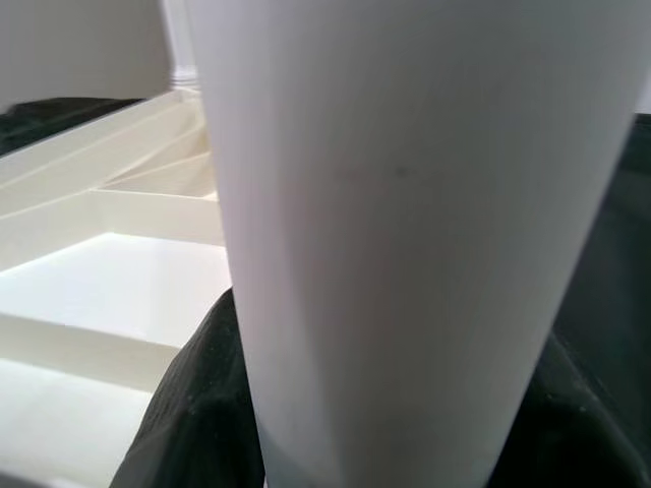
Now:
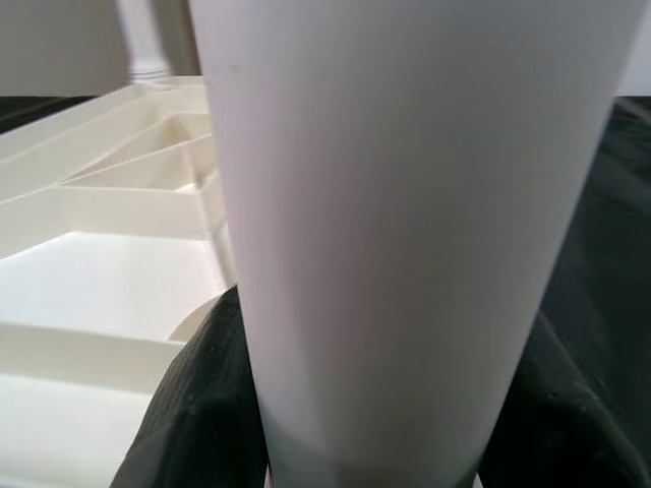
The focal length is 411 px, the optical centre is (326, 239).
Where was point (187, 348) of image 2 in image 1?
on the gripper
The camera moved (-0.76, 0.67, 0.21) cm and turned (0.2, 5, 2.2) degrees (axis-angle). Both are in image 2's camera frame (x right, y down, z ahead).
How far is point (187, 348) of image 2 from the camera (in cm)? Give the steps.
In image 1: it moves with the camera, so can't triangulate
Depth by eye: about 6.3 cm
